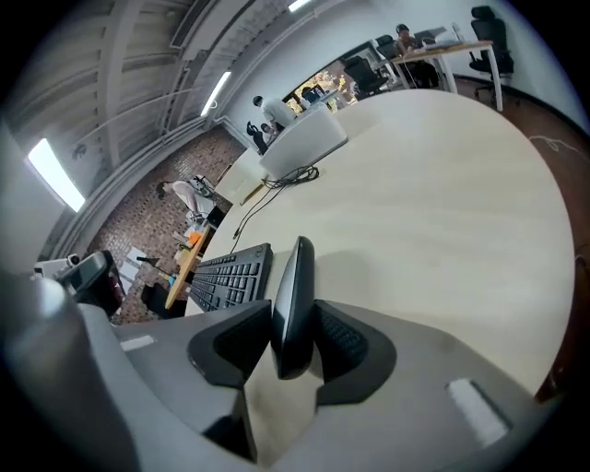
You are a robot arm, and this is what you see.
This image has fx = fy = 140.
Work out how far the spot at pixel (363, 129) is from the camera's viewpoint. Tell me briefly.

About 202 millimeters.

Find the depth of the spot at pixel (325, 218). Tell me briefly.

Looks like 150 millimeters.

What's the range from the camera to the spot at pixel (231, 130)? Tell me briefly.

3493 millimeters, roughly.

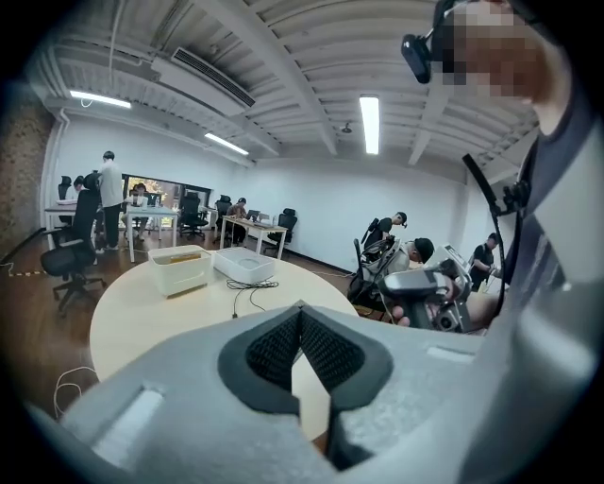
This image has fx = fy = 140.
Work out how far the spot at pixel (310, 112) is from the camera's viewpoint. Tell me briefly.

About 1700 millimeters.

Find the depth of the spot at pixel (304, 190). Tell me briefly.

Looks like 3415 millimeters.

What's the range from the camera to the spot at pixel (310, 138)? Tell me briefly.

2967 millimeters, roughly.

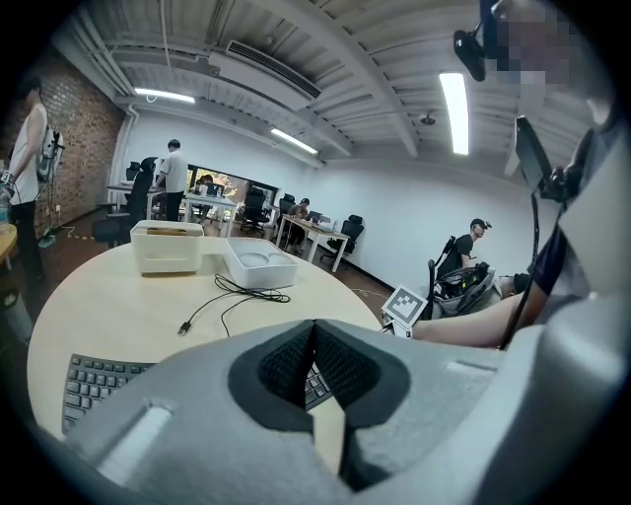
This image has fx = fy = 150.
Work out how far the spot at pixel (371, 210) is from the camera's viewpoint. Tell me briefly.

About 3012 millimeters.

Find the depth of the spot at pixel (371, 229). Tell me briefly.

Looks like 3002 millimeters.

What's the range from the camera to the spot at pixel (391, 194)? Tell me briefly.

2677 millimeters, roughly.

